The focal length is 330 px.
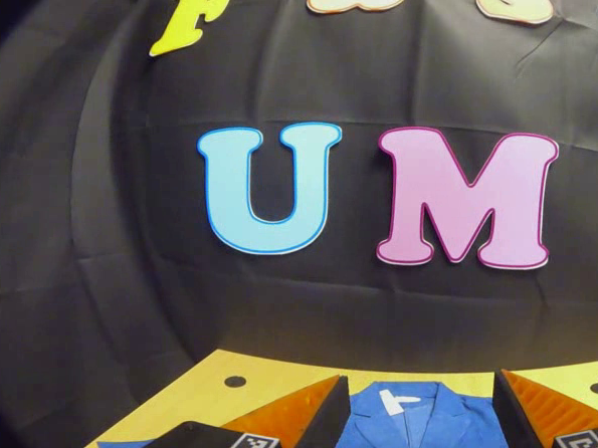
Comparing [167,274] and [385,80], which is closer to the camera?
[385,80]

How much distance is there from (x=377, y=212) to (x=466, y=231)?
181mm

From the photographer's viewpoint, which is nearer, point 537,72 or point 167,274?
point 537,72

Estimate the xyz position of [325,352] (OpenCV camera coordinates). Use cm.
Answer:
(4.5, 35.6, 74.0)

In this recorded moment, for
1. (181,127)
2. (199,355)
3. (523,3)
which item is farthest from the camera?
(199,355)

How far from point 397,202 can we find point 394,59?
1.099ft

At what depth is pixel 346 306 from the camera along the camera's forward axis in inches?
27.05

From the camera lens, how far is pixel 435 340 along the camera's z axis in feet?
2.036

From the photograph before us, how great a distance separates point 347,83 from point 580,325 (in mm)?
797

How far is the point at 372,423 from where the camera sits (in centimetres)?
47.0

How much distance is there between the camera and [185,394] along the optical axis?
0.632 metres

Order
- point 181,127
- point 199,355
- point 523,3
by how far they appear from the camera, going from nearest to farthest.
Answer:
point 523,3
point 181,127
point 199,355

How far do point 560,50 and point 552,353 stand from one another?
2.602 ft

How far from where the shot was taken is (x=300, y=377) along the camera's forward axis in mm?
708

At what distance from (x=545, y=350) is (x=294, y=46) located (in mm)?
980

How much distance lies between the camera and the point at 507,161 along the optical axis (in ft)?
1.592

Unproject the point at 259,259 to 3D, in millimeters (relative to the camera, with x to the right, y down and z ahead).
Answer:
(-92, 89, 731)

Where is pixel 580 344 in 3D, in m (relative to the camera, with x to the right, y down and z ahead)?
(0.616, 0.325, 0.473)

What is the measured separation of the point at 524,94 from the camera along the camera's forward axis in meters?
0.455

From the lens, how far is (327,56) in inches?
23.85

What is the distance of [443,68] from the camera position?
51.3 centimetres

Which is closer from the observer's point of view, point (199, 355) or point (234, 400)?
point (234, 400)

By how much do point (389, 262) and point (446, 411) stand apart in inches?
14.39
